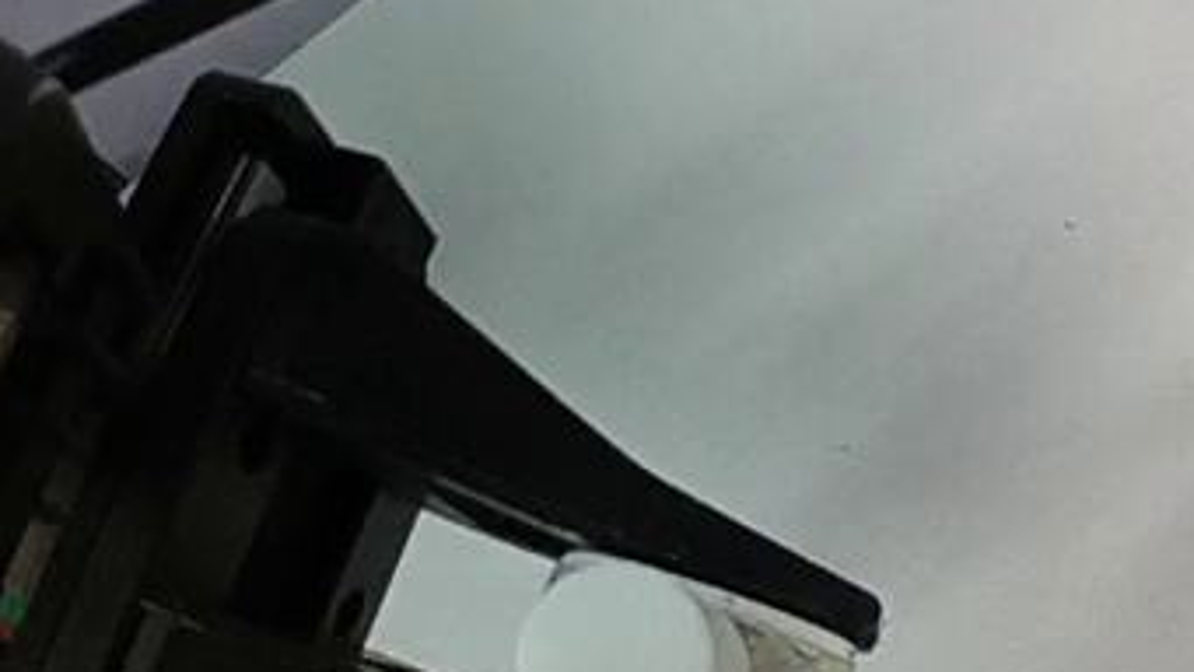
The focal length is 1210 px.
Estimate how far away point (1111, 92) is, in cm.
44.5
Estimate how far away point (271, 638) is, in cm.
12.5
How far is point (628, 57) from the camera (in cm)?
53.1
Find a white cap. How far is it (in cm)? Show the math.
Pixel: (632, 666)
Edge pixels: (516, 659), (747, 659)
Size in the image = 747 - 516 = 231 px
True size: about 2.5 cm
Distance = focal length * true size / size in the image = 1210 * 2.5 / 231 = 13.1 cm
